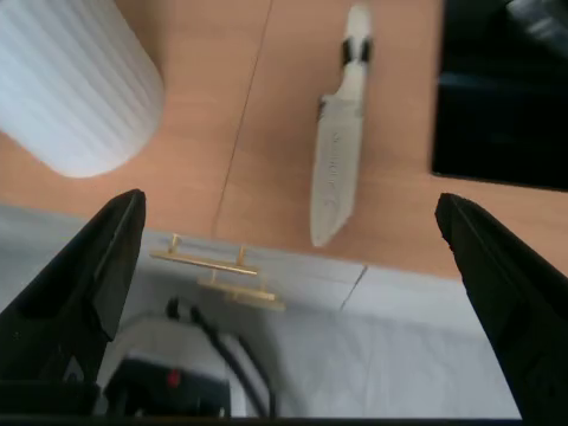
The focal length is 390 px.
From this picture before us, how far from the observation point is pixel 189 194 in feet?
1.31

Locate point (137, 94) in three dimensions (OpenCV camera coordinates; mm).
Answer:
(-139, -113, 362)

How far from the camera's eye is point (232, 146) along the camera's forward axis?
41.3cm

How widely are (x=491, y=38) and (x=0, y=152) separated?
1.857 ft

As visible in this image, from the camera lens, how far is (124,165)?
41.5 centimetres

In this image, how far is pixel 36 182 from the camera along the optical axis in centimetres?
42.1

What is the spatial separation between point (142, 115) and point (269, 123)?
130 millimetres

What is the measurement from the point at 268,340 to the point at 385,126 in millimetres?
522

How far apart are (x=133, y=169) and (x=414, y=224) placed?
0.968 feet

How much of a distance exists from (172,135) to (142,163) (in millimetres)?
45

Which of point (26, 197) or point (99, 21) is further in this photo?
point (26, 197)

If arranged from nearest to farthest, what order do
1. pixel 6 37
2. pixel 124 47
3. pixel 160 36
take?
1. pixel 6 37
2. pixel 124 47
3. pixel 160 36

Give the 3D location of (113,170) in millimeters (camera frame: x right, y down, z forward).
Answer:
(-186, -46, 413)

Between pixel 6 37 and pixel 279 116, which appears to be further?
pixel 279 116

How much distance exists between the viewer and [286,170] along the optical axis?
399 millimetres

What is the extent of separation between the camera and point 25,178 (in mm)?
424

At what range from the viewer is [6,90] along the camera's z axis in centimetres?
26.2

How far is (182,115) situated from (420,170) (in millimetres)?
259

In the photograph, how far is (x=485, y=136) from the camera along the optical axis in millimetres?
392

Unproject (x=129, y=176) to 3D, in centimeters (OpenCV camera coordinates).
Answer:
(-16.6, -3.9, 41.0)

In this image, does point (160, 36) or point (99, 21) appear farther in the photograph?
point (160, 36)

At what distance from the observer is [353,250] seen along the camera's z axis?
37.5 cm

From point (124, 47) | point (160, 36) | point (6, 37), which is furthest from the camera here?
point (160, 36)
